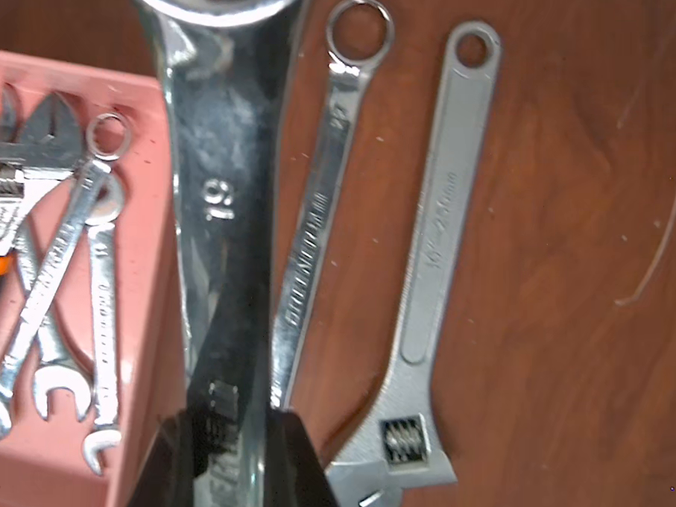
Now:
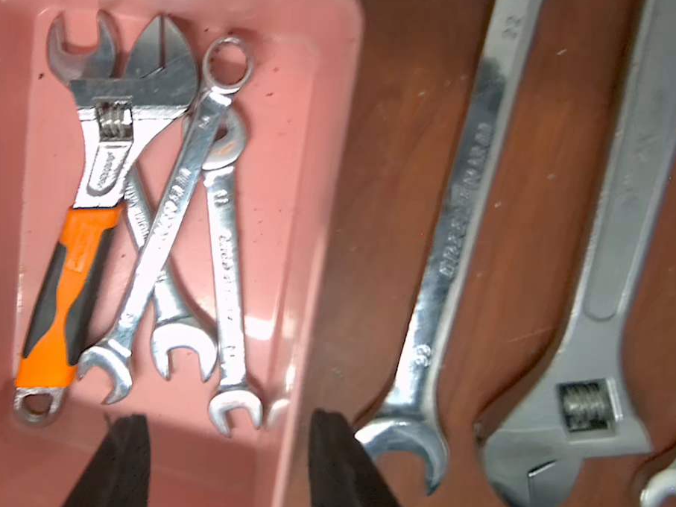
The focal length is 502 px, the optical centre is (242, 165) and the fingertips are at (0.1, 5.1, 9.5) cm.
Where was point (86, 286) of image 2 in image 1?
out of view
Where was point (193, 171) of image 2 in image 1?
[76, 226]
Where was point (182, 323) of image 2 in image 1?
[61, 366]
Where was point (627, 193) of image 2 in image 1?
[429, 256]
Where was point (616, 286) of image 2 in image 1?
[424, 335]
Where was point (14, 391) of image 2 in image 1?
out of view
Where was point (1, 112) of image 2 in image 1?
out of view
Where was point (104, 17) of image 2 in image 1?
[7, 89]
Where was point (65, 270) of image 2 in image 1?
out of view
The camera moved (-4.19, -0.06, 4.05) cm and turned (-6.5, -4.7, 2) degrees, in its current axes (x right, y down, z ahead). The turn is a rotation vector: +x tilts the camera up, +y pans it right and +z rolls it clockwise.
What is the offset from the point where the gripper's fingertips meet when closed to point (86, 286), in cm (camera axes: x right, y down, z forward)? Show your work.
Match in image 1: out of view, so can't triangulate
Depth ≈ 24.0 cm
Right of the camera ≈ -7.5 cm
Down from the camera ≈ 5.4 cm
Offset = (right, down, depth) − fingertips = (-7.5, 5.4, 24.0) − (0.1, 5.1, 9.5) = (-7.6, 0.3, 14.5) cm
If I closed now, would that point be between the fingertips? no
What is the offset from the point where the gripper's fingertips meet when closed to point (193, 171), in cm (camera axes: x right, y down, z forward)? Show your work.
Match in image 1: (76, 226)
Lens distortion: small
Corrected for the turn = (76, 226) rotated by (6.5, 4.7, -2) degrees = (123, 173)
Parallax in x = 123 − 193 = -70 px
Pixels from centre = 123 − 242 = -119 px
Depth = (focal length × move right − pixels from centre × move ahead) / parallax = (502 × (-4.19) − (-119) × 4.05) / (-70) = (-2103.38 − (-481.95)) / (-70) = -1621.43 / (-70) = 23.2 cm
Right of the camera = (x − centre x) × depth / focal length = (193 − 242) × 23.2 / 502 = -2.3 cm
Down from the camera = (y − centre y) × depth / focal length = (171 − 165) × 23.2 / 502 = 0.3 cm
Offset = (right, down, depth) − fingertips = (-2.3, 0.3, 23.2) − (0.1, 5.1, 9.5) = (-2.4, -4.8, 13.7) cm
If I closed now, would that point be between the fingertips? no
